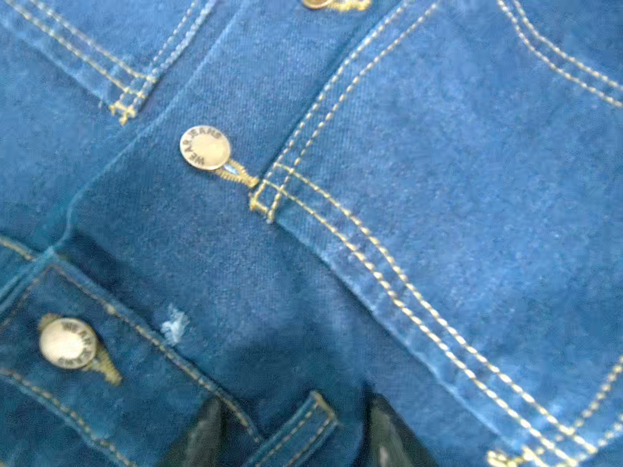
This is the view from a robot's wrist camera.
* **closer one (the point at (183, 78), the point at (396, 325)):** the point at (396, 325)
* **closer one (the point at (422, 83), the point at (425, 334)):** the point at (425, 334)
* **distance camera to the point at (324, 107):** 10 cm
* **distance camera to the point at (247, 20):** 11 cm
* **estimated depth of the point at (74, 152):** 10 cm
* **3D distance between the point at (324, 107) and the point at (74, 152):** 10 cm
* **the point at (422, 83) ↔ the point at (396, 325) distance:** 8 cm
